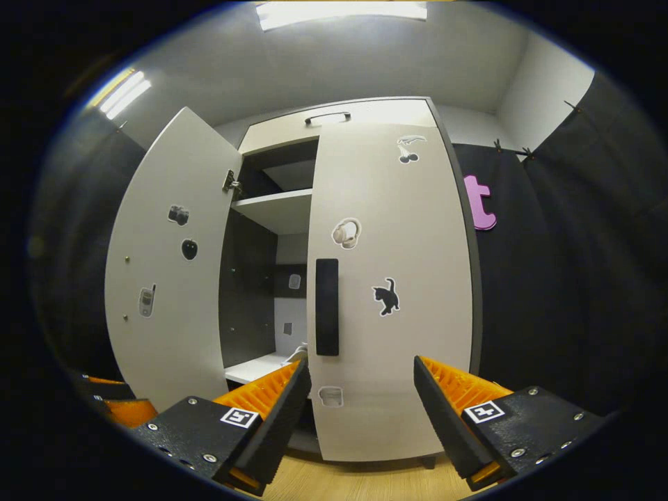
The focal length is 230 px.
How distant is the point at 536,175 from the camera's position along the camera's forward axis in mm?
657

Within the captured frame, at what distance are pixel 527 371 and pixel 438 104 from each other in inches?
88.73

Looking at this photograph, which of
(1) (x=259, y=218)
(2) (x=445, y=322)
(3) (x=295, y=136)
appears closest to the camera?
(2) (x=445, y=322)

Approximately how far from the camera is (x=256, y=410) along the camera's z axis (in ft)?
0.245

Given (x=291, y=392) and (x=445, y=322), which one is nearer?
(x=291, y=392)

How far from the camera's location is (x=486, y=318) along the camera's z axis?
0.618 metres

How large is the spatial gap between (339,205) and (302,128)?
0.320 m

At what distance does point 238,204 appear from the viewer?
0.473 metres

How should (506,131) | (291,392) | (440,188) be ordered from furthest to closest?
(506,131) → (440,188) → (291,392)

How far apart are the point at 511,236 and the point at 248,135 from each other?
972 millimetres

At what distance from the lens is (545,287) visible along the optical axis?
0.552 meters

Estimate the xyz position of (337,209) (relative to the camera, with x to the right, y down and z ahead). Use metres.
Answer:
(0.003, -0.058, 0.272)

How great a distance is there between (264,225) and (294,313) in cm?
29.5

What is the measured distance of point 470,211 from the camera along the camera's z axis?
236mm

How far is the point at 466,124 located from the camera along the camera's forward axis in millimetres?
1311

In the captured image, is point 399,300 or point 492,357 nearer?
point 399,300

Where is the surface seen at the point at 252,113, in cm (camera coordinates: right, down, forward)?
(-83.4, -151.3, 168.5)

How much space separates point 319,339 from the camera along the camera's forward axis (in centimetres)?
20.3

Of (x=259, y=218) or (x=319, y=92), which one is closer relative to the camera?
(x=259, y=218)

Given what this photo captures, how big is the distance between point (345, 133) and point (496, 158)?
903mm

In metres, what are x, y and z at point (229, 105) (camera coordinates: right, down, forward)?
(-1.048, -1.570, 1.528)

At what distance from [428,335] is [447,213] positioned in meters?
0.161

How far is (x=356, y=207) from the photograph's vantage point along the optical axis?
267 mm
